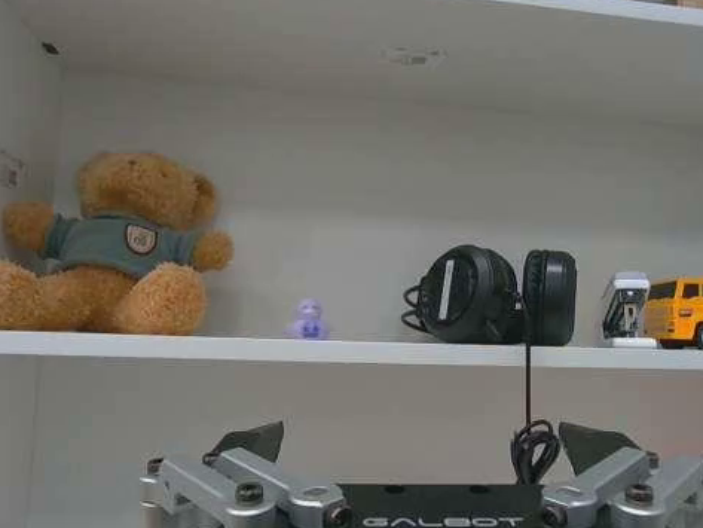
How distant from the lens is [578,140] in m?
0.794

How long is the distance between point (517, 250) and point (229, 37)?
0.433 metres

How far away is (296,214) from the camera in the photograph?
2.455 ft

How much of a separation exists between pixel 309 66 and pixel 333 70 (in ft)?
0.093

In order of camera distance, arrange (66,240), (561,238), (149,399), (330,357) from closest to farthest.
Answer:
1. (330,357)
2. (66,240)
3. (149,399)
4. (561,238)

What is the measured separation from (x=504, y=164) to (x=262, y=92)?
330 mm

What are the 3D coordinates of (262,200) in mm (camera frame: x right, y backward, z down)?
(-111, -748, -79)

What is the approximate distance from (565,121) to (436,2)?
0.319m

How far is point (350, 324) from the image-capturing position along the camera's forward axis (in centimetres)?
73.5

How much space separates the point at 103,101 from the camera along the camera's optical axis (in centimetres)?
74.8

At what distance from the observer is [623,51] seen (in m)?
0.625

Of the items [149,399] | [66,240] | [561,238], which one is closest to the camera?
[66,240]

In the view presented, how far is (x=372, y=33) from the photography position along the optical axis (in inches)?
24.69

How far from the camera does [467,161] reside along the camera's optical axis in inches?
30.57

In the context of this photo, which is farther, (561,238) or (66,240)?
(561,238)

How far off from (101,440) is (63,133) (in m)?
0.373

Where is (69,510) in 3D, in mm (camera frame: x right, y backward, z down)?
(-327, -678, 287)

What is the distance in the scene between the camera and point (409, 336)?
73.7 cm

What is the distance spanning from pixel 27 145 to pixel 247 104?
0.252m

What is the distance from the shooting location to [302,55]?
2.221 ft

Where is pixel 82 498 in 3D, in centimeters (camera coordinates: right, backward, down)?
(-31.3, -68.1, 27.4)

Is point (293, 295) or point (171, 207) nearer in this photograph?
point (171, 207)
